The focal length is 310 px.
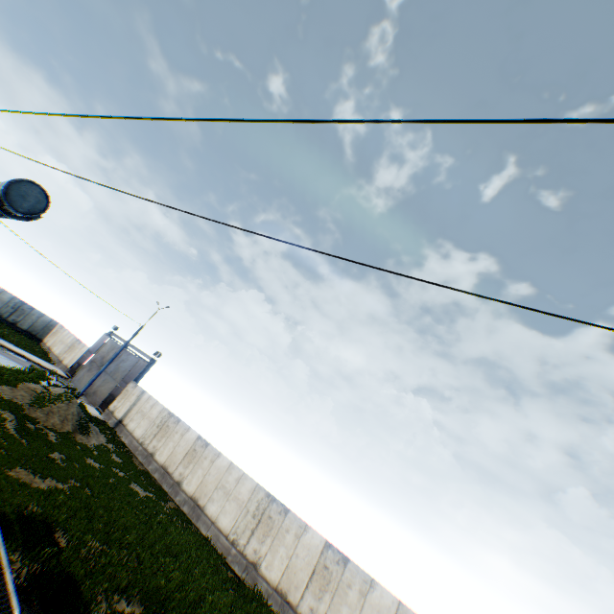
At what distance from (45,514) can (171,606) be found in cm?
526

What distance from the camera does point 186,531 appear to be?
15.4 m

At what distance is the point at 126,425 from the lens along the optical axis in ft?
81.1

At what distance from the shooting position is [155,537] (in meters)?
13.1

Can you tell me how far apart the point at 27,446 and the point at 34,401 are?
5.34 meters

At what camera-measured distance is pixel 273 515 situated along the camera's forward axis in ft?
53.3

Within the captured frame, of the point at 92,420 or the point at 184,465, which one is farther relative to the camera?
the point at 92,420

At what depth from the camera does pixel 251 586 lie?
13898mm

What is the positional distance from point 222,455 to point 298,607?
882 cm

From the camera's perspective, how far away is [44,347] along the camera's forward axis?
39000 mm

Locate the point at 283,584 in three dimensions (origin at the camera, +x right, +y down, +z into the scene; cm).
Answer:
(-109, 1288, 1423)

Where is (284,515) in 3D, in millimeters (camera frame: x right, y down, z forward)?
(-1178, 10907, 16047)

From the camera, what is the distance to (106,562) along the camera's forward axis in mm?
10062

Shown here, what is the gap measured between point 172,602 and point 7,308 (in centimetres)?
4357

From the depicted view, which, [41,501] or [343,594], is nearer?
[41,501]

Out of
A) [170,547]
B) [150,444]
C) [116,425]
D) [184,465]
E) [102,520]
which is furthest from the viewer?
[116,425]

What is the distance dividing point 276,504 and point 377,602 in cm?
619

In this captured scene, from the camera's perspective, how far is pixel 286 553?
15.0 m

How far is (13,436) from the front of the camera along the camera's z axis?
43.9ft

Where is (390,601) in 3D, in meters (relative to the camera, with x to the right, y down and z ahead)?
(3.42, 11.99, 12.52)

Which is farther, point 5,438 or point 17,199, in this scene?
point 5,438

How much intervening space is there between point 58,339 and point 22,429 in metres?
30.8

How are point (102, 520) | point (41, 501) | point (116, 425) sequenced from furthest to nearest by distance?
point (116, 425) > point (102, 520) > point (41, 501)
